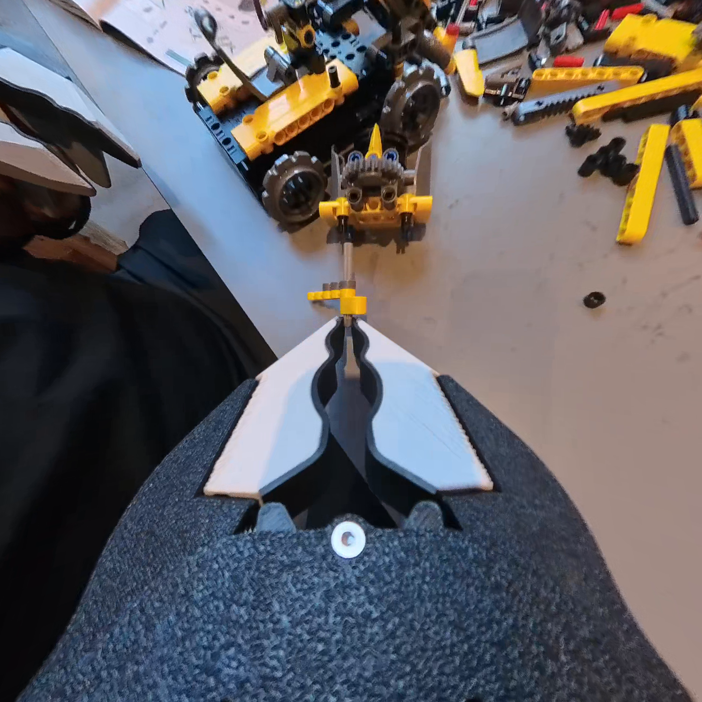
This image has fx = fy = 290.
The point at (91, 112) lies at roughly 16.6 cm from the camera.
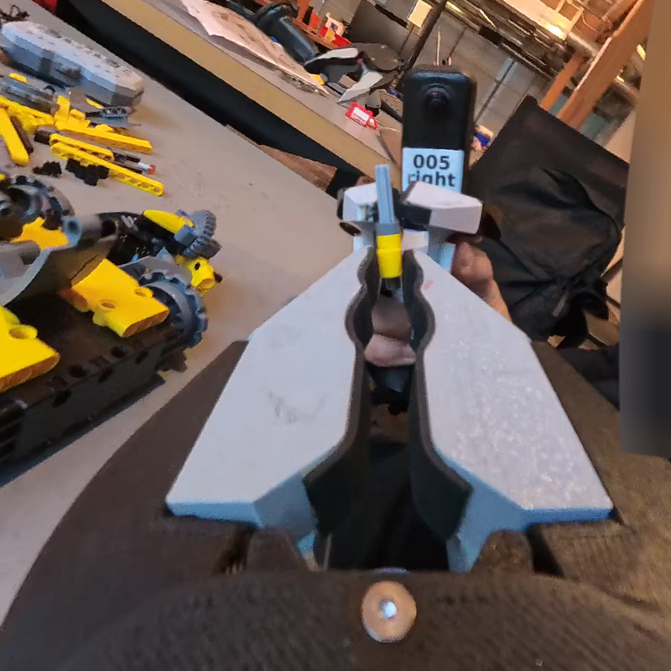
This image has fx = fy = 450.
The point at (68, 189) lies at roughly 30.5 cm from the camera.
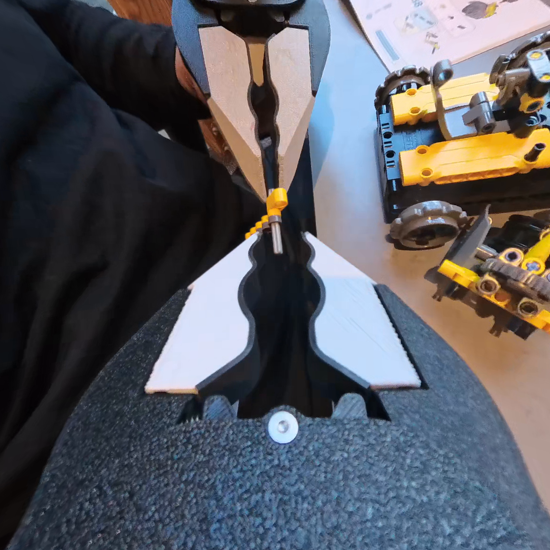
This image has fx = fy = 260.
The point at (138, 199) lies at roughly 16.6 cm from the camera.
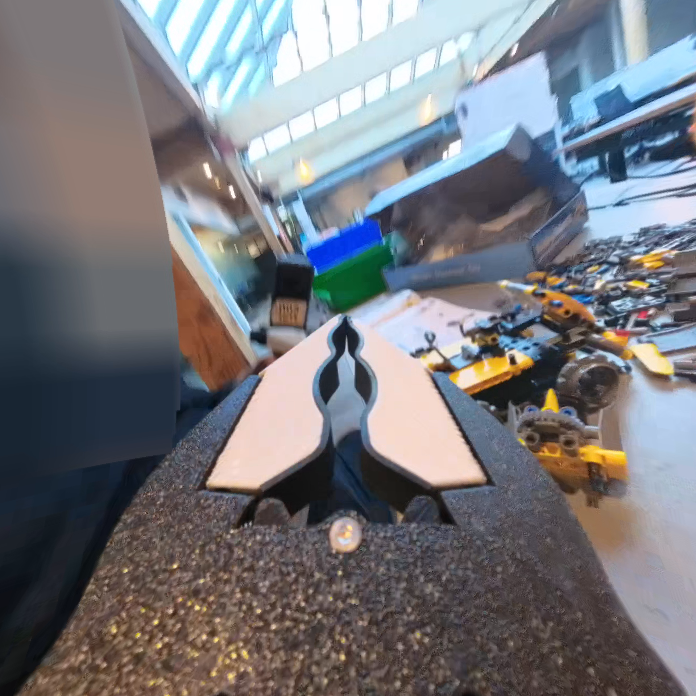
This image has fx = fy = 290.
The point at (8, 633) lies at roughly 11.3 cm from the camera.
